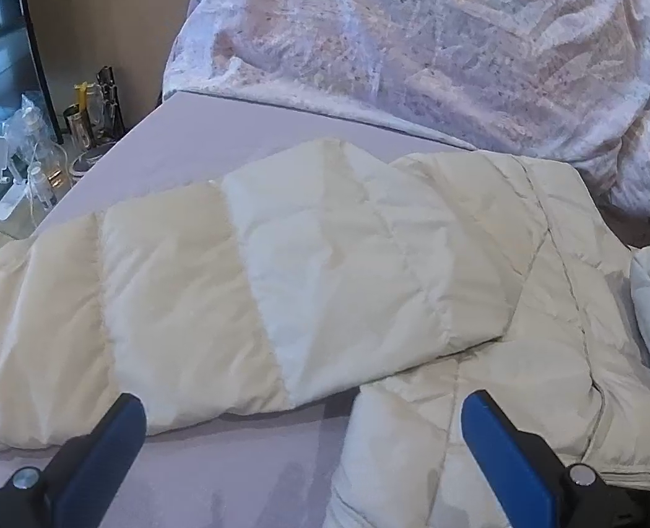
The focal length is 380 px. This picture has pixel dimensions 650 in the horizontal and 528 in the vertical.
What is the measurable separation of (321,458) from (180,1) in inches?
28.82

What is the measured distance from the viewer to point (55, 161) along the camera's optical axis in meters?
0.628

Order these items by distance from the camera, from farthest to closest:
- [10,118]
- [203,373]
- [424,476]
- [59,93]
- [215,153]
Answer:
[59,93]
[10,118]
[215,153]
[203,373]
[424,476]

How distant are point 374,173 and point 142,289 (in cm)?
17.5

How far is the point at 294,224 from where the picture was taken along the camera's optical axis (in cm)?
24.1

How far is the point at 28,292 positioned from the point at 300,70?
1.170 feet

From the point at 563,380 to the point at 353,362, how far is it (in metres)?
0.132

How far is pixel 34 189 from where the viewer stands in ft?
1.838

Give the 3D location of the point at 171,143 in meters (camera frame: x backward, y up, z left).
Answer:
(-0.339, 0.120, 0.148)

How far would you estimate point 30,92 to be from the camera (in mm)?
549

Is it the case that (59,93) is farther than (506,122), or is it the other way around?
(59,93)

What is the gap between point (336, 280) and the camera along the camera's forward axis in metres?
0.216

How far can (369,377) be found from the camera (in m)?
0.185

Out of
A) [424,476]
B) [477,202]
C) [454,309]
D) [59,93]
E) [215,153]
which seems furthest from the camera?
[59,93]

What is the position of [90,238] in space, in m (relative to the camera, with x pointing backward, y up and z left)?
(-0.226, 0.020, 0.160)

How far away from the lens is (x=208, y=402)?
176 millimetres

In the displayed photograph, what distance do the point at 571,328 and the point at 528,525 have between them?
0.212 m

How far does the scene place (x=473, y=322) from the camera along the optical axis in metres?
0.205

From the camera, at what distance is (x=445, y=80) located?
0.374 meters

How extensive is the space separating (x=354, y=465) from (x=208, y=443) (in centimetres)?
8.1

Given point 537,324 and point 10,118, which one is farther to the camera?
point 10,118

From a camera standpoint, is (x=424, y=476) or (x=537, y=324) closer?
(x=424, y=476)

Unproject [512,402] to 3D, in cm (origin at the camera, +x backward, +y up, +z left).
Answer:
(-18.1, -7.4, -10.4)
